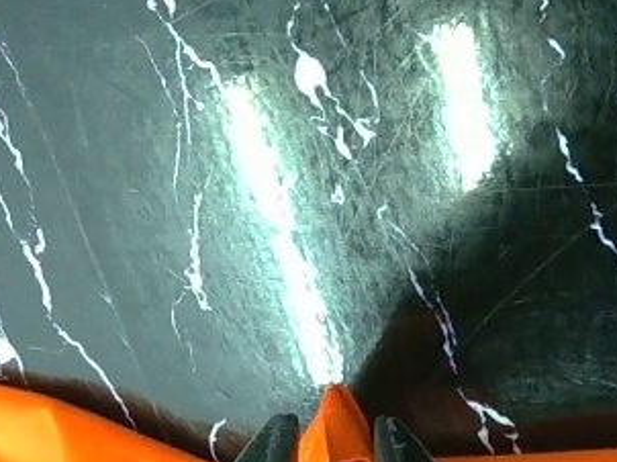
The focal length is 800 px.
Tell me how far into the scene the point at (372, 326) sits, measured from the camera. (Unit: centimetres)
15.3 cm.
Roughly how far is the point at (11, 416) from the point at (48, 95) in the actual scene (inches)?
3.8 in.
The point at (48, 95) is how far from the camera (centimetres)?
16.9 cm.
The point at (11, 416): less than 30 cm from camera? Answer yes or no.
Yes.
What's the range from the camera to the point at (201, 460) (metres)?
0.194 m.
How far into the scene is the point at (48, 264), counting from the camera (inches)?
7.6 in.
